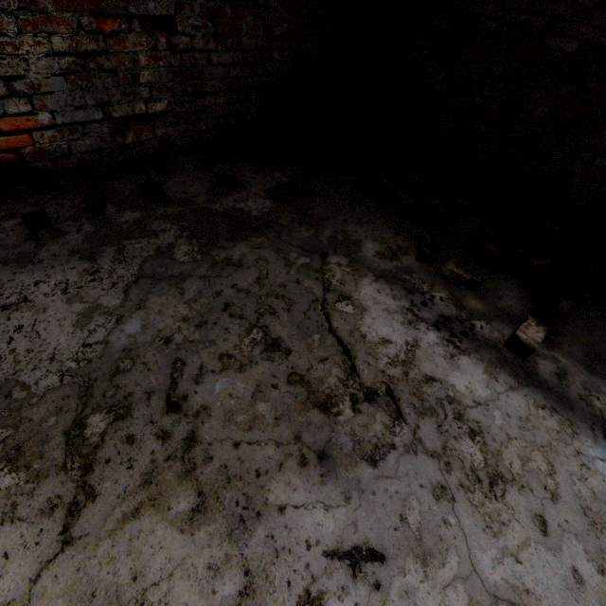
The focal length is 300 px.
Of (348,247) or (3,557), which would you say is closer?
(3,557)

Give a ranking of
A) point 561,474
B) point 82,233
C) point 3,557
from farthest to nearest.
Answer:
point 82,233 > point 561,474 > point 3,557

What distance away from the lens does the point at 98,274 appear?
5.52 feet

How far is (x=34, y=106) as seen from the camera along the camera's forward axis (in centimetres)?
195

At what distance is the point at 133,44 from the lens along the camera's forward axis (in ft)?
6.89

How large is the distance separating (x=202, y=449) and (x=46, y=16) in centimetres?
255

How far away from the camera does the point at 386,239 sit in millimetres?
2295

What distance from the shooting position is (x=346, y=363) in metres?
1.53

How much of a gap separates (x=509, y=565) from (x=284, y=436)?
35.8 inches

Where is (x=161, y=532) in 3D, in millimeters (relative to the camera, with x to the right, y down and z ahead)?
(-468, 759, 1002)

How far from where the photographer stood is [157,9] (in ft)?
6.84

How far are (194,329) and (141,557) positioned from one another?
2.91 ft

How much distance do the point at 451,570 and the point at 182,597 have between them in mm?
883

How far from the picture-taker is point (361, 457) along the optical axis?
1.24 m

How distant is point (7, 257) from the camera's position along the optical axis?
1673 millimetres

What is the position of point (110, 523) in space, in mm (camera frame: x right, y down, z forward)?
(-636, 726, 1000)

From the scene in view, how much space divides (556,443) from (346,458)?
3.32 ft

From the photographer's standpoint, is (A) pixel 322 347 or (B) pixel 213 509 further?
(A) pixel 322 347

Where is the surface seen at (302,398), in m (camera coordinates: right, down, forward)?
(0.00, 0.43, 1.38)

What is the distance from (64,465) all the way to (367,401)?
120 cm

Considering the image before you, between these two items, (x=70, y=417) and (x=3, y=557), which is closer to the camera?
(x=3, y=557)

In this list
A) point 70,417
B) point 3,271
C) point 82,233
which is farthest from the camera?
point 82,233

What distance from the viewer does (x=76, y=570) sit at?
917mm
